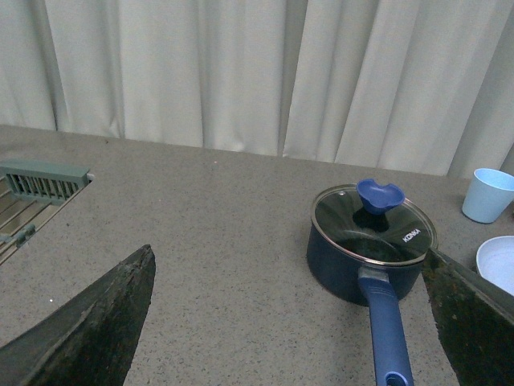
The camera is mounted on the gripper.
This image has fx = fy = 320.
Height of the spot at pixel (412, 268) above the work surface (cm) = 7.2
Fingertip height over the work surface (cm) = 27.0
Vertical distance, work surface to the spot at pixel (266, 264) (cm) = 0.0
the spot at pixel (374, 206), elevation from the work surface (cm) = 12.3
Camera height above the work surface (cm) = 34.1
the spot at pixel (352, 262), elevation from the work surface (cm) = 7.3
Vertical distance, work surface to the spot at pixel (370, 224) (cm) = 8.2
